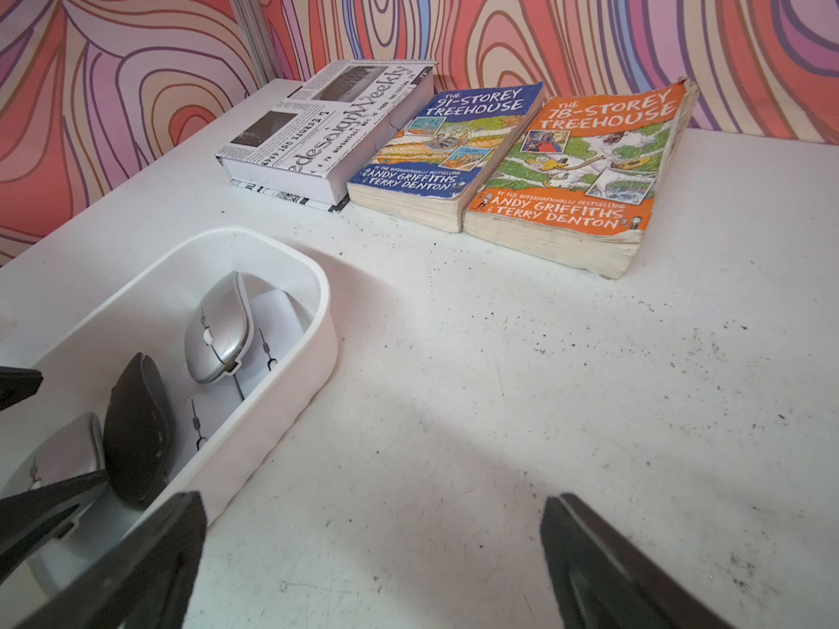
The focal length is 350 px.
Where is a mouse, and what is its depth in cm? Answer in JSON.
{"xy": [220, 328], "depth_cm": 24.3}
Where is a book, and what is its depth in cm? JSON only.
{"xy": [562, 204], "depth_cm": 28.2}
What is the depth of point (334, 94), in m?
0.469
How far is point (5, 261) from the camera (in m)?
0.506
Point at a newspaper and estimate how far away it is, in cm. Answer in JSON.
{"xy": [304, 136], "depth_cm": 41.6}
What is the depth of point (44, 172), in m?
0.506
